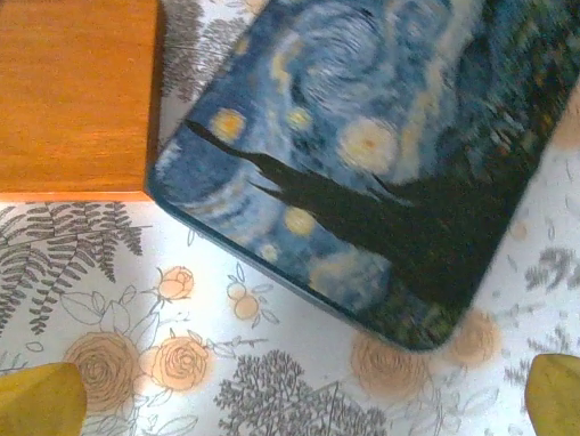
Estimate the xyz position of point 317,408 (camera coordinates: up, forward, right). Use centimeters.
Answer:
(-9.4, 22.0, 1.4)

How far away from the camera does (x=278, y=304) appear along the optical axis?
23.2 centimetres

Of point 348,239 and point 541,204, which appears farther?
point 541,204

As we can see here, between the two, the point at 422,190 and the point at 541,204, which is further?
the point at 541,204

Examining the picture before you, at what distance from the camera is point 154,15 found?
0.825ft

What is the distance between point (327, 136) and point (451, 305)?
7.7cm

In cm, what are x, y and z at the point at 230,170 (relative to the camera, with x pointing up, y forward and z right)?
(1.8, 16.9, -2.2)

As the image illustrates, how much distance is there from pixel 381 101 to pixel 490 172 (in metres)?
0.05

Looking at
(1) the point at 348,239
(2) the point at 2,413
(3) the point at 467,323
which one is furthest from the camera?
(3) the point at 467,323

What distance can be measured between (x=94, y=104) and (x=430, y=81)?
0.17m

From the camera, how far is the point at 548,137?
0.17 m

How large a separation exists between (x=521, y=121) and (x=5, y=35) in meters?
0.27

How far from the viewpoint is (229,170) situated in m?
0.17

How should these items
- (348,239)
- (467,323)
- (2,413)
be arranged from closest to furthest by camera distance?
1. (2,413)
2. (348,239)
3. (467,323)

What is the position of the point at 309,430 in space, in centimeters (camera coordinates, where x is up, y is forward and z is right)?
(-10.5, 21.7, 1.0)

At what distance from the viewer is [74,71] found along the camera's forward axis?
0.24 m

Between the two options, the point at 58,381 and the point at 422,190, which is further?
the point at 422,190

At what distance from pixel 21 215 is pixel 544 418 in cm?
25.6

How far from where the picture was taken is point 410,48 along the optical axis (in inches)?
7.11

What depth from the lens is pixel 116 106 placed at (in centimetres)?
23.9

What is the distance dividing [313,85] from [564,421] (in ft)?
0.46

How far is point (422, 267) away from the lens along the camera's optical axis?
0.16 meters

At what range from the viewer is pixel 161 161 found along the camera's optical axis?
6.70 inches
